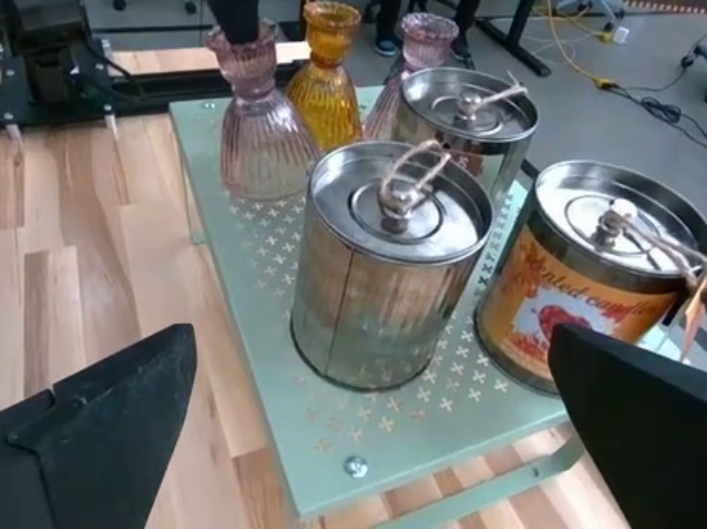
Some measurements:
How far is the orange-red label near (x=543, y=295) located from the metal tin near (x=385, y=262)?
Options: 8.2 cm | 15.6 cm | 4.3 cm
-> 8.2 cm
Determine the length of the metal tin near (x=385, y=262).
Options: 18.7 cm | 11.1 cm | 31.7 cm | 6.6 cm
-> 11.1 cm
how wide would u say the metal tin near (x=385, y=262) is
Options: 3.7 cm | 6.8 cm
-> 6.8 cm
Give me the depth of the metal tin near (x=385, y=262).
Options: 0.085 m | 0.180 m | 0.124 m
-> 0.180 m
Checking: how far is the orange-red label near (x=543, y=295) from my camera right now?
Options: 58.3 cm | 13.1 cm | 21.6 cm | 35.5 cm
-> 21.6 cm
